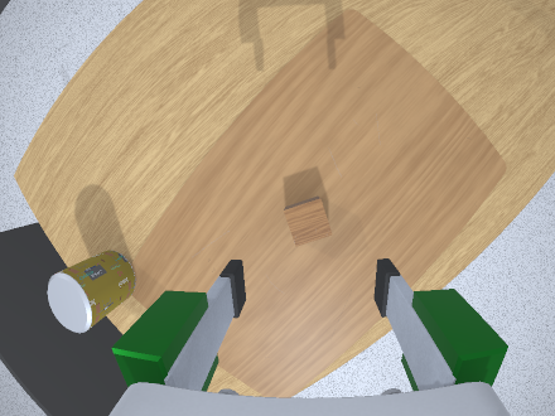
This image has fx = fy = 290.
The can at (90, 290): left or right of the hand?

The answer is left.

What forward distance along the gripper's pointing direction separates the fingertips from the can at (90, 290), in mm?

91 mm ahead.

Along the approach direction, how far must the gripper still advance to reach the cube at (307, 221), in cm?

15.9 cm forward.

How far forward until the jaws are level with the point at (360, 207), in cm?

Roughly 20.2 cm ahead of the tips.

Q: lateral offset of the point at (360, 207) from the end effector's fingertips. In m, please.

Around 0.059 m right.

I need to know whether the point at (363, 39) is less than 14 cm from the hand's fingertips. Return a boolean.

false

